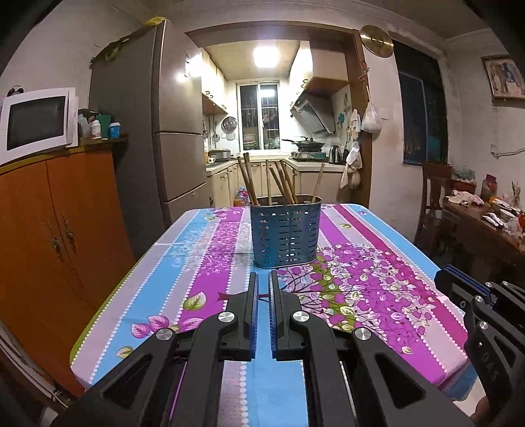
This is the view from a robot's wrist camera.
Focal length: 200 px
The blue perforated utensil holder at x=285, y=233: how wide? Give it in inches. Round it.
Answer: About 6 inches across.
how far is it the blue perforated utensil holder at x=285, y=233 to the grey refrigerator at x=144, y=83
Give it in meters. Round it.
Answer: About 1.02 meters.
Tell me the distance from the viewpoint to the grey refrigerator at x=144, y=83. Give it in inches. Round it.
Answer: About 28 inches.
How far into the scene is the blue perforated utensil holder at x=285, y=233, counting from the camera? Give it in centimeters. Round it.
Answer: Its depth is about 41 centimeters.
